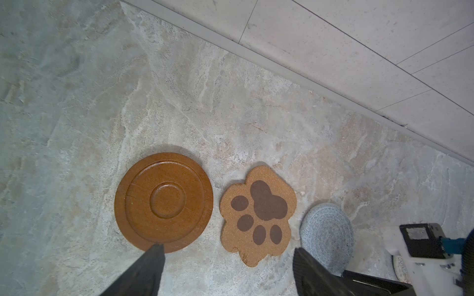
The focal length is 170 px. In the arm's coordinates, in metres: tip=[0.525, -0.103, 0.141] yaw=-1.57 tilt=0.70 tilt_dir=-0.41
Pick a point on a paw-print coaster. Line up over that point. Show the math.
Paw-print coaster: pixel (259, 202)
Going straight down, the gripper lands at: (200, 214)
Gap right in the picture ≈ 0.084 m
Gap up in the picture ≈ 0.010 m
Picture right, in the arm's axes = (cos(yaw), sin(yaw)) = (cos(-1.57), sin(-1.57)) = (0.001, -1.000)
Picture up, in the arm's axes = (-sin(yaw), cos(yaw)) = (1.000, 0.001)
Move = gap right × picture right + gap up × picture up = 0.084 × (0.001, -1.000) + 0.010 × (1.000, 0.001) = (0.010, -0.084) m
Goal = tip + move = (0.525, -0.103) + (0.010, -0.084) = (0.535, -0.187) m
Distance to move = √(0.010² + (-0.084)²) = 0.085 m
Already lined up (within 0.02 m)? 0.085 ≥ 0.02, so no
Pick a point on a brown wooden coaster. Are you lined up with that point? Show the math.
Brown wooden coaster: pixel (163, 195)
Going straight down, the gripper lands at: (200, 214)
Gap right in the picture ≈ -0.044 m
Gap up in the picture ≈ 0.022 m
Picture right, in the arm's axes = (cos(yaw), sin(yaw)) = (cos(-1.57), sin(-1.57)) = (0.001, -1.000)
Picture up, in the arm's axes = (-sin(yaw), cos(yaw)) = (1.000, 0.001)
Move = gap right × picture right + gap up × picture up = -0.044 × (0.001, -1.000) + 0.022 × (1.000, 0.001) = (0.022, 0.044) m
Goal = tip + move = (0.525, -0.103) + (0.022, 0.044) = (0.547, -0.059) m
Distance to move = √(0.022² + 0.044²) = 0.049 m
Lined up (within 0.02 m)? 0.049 ≥ 0.02, so no
